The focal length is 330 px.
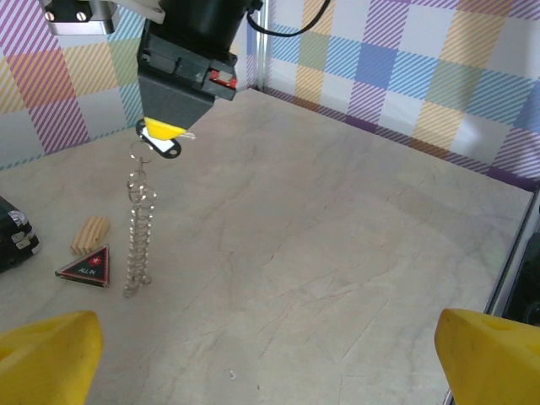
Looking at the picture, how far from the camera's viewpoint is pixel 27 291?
37.8cm

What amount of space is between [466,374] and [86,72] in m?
0.740

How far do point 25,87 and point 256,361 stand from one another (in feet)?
1.956

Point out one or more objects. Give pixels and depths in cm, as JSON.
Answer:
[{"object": "dark-red triangular trinket", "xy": [87, 267], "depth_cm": 40.0}]

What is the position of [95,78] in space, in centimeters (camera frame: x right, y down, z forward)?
(-33.6, -24.9, 65.1)

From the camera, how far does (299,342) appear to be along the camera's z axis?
344 mm

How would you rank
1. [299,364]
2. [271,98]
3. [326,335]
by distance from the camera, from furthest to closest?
[271,98], [326,335], [299,364]

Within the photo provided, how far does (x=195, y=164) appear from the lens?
2.006ft

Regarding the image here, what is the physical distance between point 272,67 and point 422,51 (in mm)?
425

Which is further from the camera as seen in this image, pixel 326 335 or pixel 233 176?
pixel 233 176

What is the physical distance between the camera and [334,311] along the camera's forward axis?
376 mm

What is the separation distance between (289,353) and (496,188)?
506 millimetres

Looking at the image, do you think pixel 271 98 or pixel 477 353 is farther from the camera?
pixel 271 98

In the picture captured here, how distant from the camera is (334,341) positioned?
1.141ft

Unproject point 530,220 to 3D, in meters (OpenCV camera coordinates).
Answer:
(0.422, 0.027, 0.521)

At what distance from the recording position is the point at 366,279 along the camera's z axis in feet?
1.365

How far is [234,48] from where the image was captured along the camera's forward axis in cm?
88.7

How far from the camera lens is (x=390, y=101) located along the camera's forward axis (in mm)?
777
